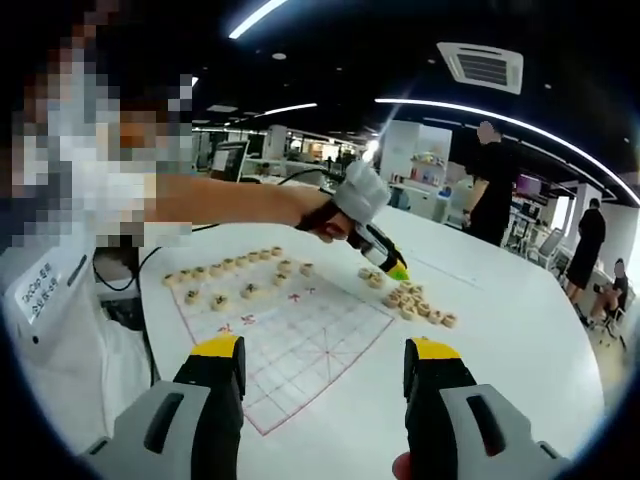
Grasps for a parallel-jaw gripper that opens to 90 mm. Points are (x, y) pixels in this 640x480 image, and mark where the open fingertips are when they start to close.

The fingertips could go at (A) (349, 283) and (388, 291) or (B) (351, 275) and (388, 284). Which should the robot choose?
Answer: B

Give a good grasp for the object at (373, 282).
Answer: [[356, 270], [387, 286]]

